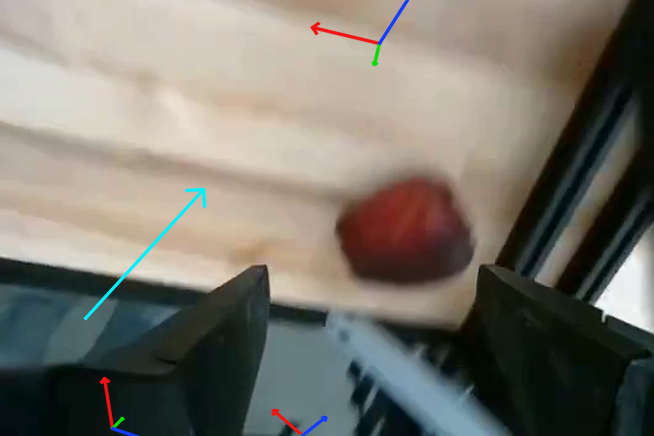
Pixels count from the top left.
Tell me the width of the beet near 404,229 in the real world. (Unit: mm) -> 72mm.
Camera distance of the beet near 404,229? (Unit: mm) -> 231mm.
